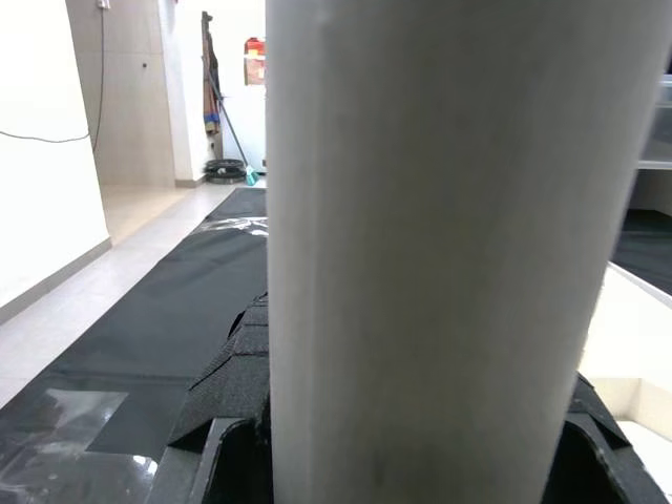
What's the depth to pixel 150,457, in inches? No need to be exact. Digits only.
10
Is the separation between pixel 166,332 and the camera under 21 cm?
No.
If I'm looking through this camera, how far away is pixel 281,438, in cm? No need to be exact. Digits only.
6
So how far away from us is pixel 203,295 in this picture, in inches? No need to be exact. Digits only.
18
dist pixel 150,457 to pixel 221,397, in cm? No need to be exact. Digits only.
24
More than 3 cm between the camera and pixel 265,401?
Yes.
